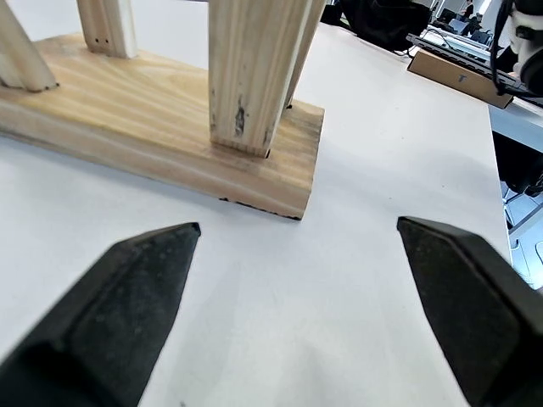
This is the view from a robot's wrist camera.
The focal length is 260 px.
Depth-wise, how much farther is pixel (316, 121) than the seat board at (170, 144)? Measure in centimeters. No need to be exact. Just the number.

7

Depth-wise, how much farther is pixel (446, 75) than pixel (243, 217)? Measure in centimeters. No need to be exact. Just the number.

43

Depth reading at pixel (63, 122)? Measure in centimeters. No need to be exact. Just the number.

14

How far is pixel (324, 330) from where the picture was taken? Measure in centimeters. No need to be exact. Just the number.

12

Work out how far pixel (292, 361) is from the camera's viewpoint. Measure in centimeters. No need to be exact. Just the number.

11

